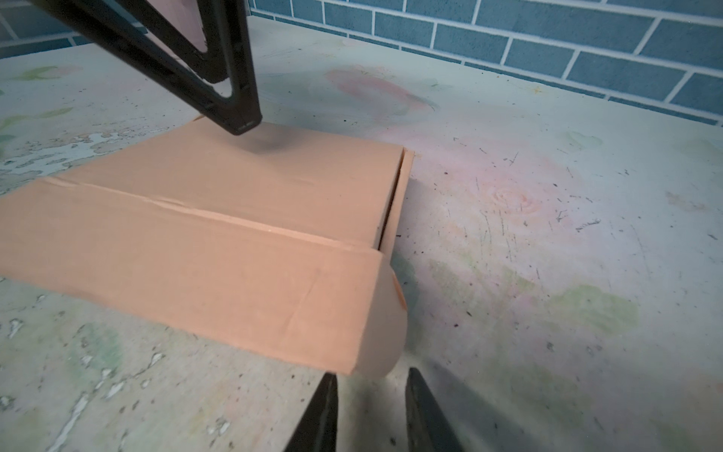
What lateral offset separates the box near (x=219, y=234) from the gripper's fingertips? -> left by 5.5 cm
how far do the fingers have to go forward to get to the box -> about 2.1 cm
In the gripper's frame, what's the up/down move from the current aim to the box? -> up by 4.6 cm
